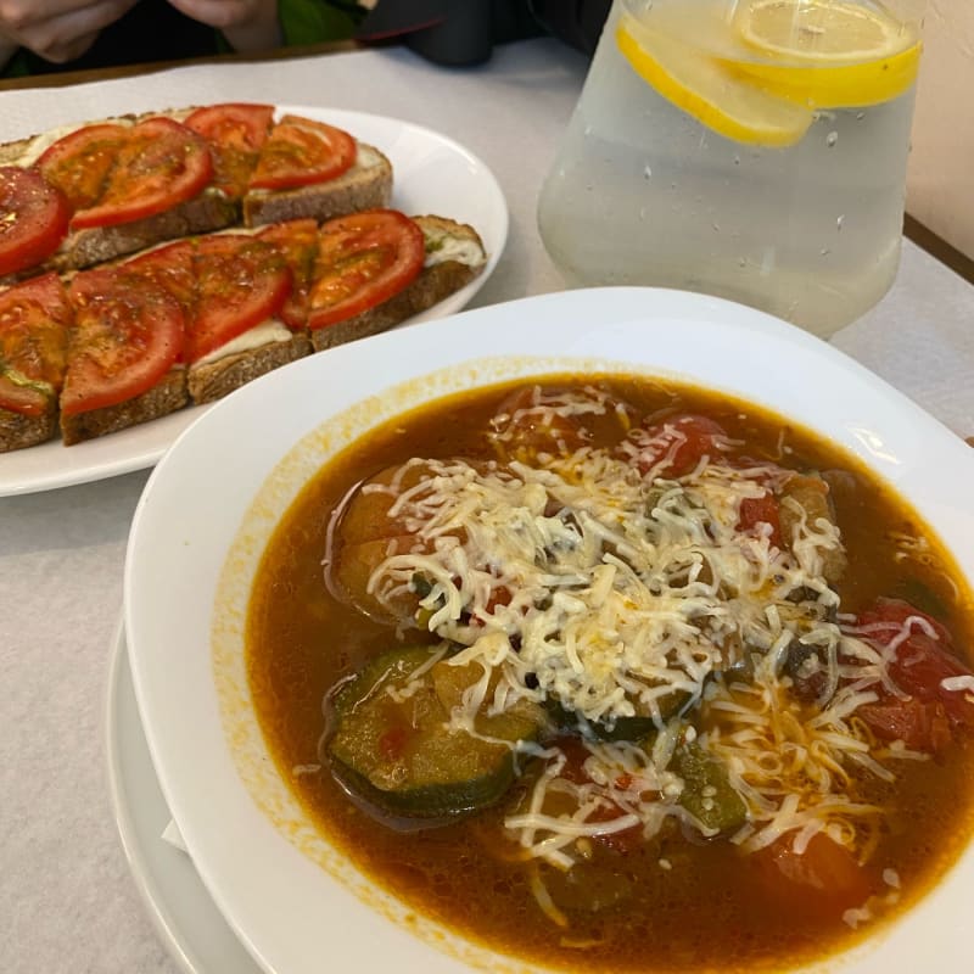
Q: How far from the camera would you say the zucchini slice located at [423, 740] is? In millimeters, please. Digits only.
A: 325
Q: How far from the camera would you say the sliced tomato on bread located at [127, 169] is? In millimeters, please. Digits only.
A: 520
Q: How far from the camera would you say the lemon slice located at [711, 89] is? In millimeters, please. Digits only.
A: 409
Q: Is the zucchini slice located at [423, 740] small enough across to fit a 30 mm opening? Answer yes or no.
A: no
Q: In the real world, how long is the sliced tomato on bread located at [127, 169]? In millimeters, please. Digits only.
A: 60
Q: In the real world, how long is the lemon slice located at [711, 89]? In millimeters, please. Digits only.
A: 60
